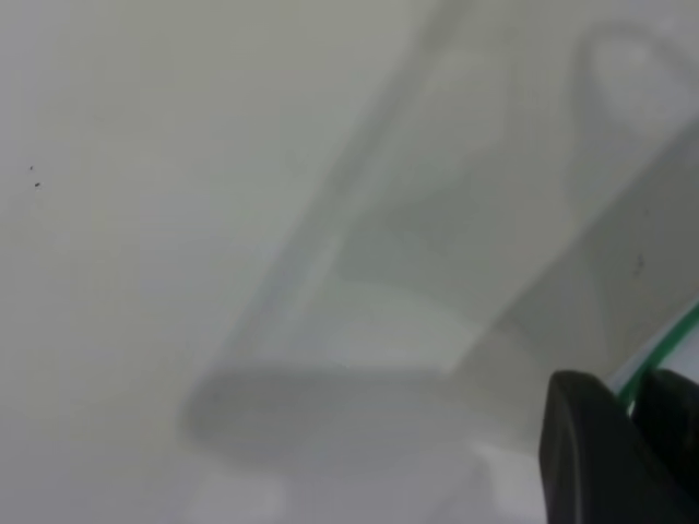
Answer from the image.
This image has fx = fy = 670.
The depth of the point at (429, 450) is 23.5 cm.
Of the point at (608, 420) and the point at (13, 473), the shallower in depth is the point at (608, 420).
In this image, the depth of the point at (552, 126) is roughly 24.6 cm.
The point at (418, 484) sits 23.3 cm from the camera.
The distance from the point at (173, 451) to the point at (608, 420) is 16.6 cm.
